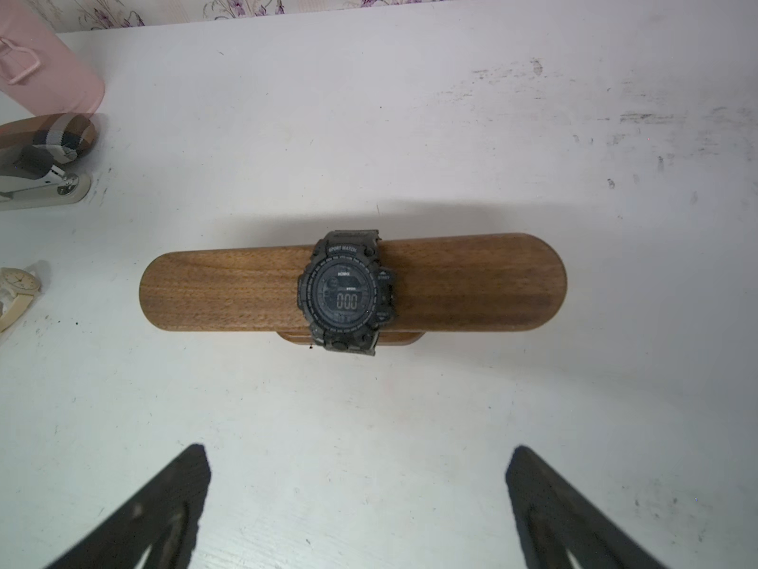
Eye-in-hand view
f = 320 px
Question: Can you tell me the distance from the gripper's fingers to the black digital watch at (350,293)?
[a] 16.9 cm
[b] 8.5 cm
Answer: b

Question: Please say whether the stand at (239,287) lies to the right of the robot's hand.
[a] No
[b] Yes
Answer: a

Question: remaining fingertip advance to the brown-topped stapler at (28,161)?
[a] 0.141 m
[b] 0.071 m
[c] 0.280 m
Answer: c

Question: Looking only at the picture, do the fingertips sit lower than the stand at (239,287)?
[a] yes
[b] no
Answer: a

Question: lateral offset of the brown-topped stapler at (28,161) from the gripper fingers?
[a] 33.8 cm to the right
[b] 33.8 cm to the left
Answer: b

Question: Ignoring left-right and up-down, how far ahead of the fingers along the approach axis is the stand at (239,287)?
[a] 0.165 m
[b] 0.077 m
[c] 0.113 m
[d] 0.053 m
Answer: c

